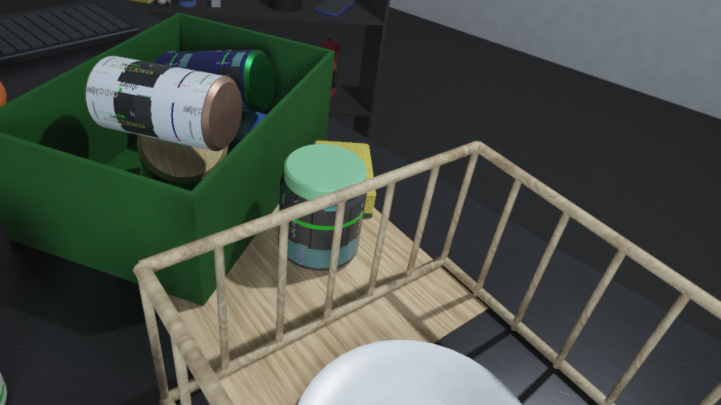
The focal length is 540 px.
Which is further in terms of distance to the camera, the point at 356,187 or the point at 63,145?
the point at 63,145

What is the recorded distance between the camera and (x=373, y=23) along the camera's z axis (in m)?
1.542

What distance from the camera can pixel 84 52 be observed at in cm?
80.5

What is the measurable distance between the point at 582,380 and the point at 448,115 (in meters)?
2.076

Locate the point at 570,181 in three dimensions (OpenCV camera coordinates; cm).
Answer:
(82.6, -8.4, 212.9)

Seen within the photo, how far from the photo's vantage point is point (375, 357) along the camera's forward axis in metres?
0.427

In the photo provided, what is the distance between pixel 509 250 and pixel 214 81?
13.33 inches

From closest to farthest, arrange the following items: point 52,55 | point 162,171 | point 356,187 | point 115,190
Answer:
point 356,187
point 115,190
point 162,171
point 52,55

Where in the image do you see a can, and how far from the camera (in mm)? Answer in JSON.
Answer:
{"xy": [164, 102], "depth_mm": 452}

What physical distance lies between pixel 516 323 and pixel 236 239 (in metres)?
0.273

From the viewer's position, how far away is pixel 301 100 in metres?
0.557

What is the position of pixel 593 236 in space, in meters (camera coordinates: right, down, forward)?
(0.803, 0.118, 1.871)

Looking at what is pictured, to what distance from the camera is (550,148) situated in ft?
7.585

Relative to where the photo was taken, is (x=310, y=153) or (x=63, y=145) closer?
(x=310, y=153)

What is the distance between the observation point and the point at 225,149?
0.541 meters

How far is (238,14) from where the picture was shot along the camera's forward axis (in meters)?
1.463

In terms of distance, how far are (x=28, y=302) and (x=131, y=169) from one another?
190 millimetres

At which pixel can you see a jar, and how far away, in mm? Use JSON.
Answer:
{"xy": [311, 182], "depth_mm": 456}

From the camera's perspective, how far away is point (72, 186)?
0.425 m
